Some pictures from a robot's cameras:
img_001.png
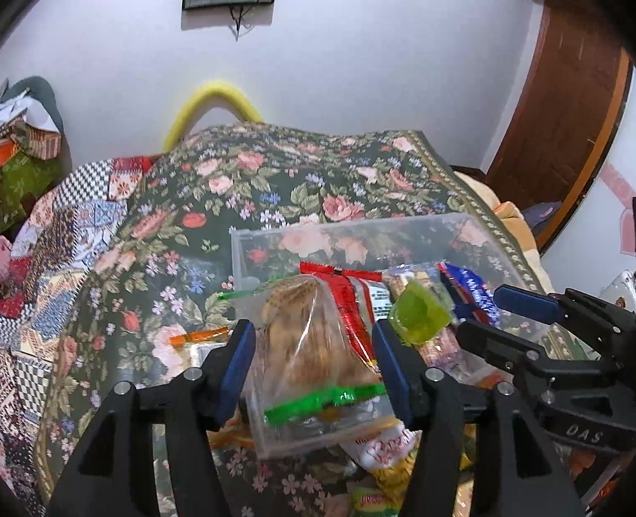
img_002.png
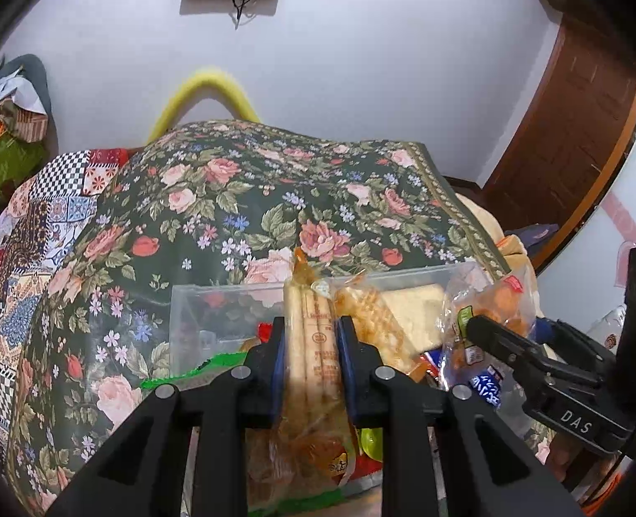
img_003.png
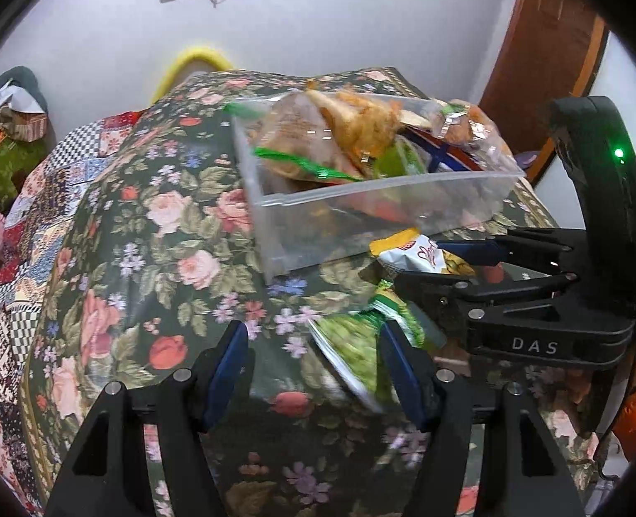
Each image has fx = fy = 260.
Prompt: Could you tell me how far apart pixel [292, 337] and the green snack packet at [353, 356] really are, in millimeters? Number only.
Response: 41

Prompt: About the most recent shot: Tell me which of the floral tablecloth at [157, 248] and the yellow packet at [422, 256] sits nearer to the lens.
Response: yellow packet

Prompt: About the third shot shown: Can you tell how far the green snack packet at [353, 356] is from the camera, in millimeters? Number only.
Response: 131

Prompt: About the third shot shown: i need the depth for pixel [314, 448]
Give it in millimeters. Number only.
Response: 111

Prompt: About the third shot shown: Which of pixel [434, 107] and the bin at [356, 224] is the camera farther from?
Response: pixel [434, 107]

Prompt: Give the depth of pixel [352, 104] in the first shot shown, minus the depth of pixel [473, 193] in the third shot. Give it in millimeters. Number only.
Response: 1039

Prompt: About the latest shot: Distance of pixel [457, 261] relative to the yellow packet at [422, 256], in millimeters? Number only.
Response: 38

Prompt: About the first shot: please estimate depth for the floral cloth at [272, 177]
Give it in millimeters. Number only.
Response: 321

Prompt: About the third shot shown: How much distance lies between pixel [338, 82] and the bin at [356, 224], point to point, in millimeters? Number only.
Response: 484

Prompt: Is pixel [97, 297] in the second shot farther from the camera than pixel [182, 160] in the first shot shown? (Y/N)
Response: N.

